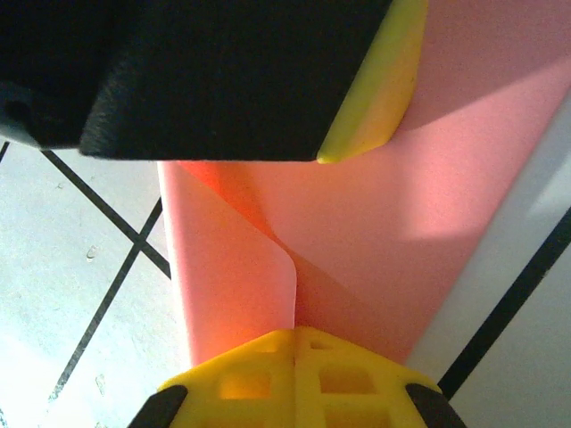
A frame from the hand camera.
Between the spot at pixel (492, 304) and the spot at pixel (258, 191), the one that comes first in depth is the spot at pixel (492, 304).
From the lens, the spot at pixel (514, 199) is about 7.9 cm away.
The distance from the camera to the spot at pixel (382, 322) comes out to 8.8 cm.
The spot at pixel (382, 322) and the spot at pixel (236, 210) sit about 5.2 cm from each other.
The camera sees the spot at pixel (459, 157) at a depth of 8.4 cm.
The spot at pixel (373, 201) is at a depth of 9.2 cm.
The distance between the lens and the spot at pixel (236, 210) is 10.8 cm.
